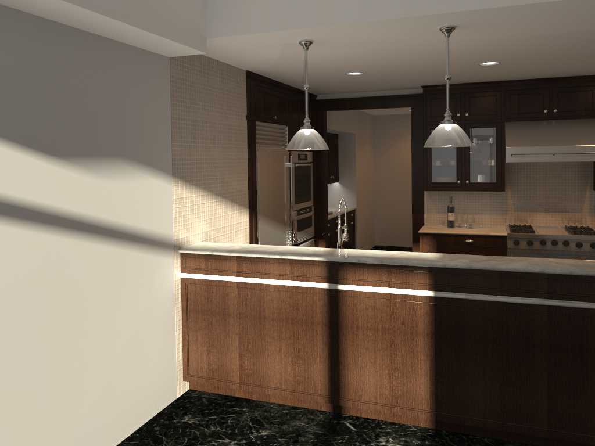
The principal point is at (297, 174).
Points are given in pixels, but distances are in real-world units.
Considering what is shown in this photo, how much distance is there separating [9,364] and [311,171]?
180 inches

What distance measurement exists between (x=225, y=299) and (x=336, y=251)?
2.87ft

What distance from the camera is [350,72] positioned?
508 cm

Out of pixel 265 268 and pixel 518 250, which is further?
pixel 518 250

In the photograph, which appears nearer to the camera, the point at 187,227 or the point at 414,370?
the point at 414,370

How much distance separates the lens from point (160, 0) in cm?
308

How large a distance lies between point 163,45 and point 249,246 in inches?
61.2

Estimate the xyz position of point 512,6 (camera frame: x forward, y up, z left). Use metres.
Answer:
(2.91, 0.96, -1.22)

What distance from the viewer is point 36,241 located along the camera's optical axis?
260 centimetres

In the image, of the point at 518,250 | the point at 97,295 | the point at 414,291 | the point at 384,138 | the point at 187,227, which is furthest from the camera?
the point at 384,138

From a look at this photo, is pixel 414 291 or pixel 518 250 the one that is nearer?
pixel 414 291

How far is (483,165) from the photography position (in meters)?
5.89

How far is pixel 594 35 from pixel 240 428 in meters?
3.64

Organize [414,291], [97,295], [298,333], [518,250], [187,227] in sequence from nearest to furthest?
[97,295] → [414,291] → [298,333] → [187,227] → [518,250]

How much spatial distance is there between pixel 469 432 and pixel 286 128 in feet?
12.0

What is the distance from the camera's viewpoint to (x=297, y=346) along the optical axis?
3.52 metres

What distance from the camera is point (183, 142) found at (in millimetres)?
3851

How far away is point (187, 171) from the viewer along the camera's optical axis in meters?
3.90

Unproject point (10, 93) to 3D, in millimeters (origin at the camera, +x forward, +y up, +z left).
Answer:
(2459, 387, 1375)

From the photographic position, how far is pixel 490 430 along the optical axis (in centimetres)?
317

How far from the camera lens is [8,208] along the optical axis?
2445 mm

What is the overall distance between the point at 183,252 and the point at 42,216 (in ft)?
4.28

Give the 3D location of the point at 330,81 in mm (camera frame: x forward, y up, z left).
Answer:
(5646, 1024, -368)
